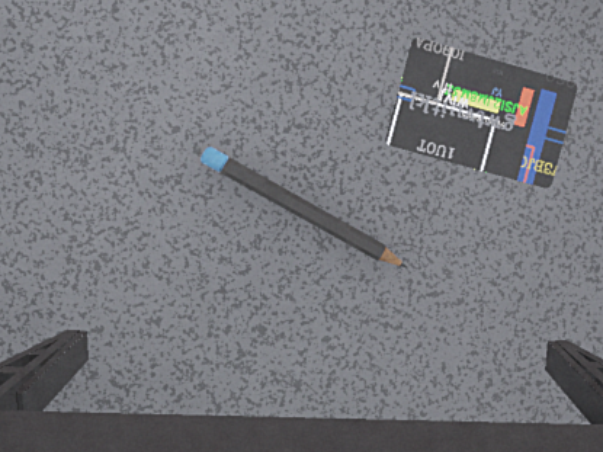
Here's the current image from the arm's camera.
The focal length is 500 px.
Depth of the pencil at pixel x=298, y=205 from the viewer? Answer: Roughly 23.3 centimetres from the viewpoint.
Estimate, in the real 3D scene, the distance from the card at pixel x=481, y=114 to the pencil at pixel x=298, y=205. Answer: About 10.0 centimetres.
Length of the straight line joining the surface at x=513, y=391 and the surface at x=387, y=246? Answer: Looks like 9.7 centimetres.
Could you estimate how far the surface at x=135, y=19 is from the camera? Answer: Around 22.9 centimetres.
